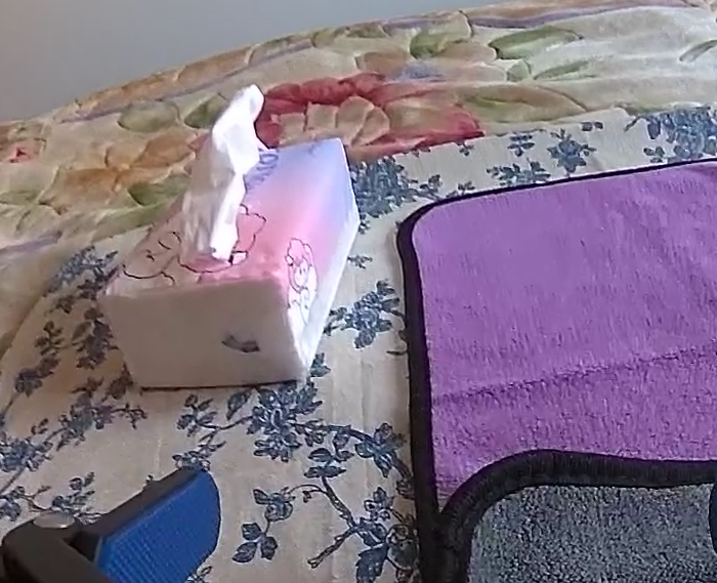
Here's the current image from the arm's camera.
Depth comparison of the surface at x=546, y=444 and the surface at x=484, y=357: the farther is the surface at x=484, y=357.
Depth comparison of the surface at x=492, y=338 and the surface at x=43, y=368: the farther is the surface at x=43, y=368.
Depth comparison of the surface at x=88, y=511 and the surface at x=144, y=394: the farther is the surface at x=144, y=394.
The surface at x=146, y=293 appears at a camera distance of 328 millimeters.
The segment joining the surface at x=492, y=338 and the surface at x=88, y=511 has a length of 188 millimeters.
The surface at x=144, y=394 and the surface at x=484, y=357 sit about 162 millimeters from each other.
